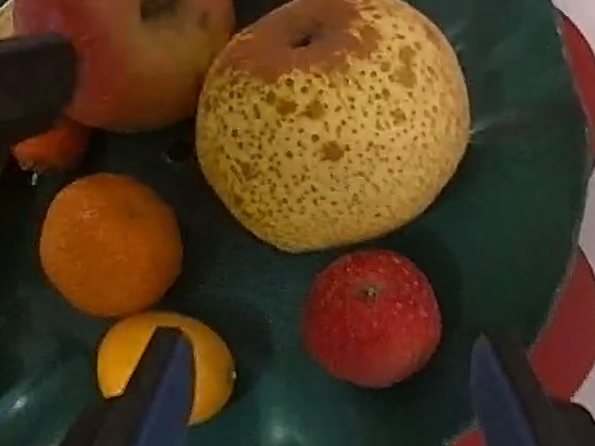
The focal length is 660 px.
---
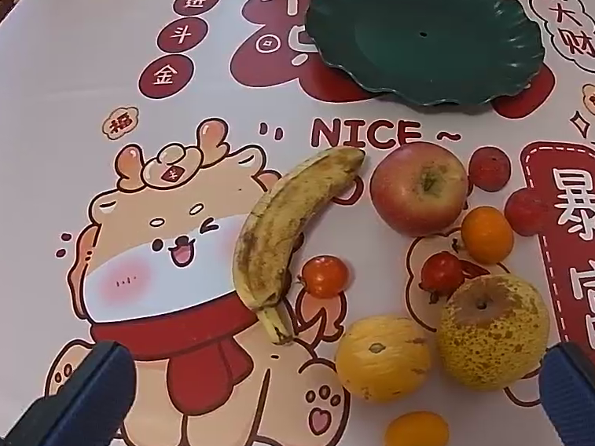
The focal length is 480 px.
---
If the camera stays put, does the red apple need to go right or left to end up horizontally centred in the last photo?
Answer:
left
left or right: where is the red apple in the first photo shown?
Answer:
left
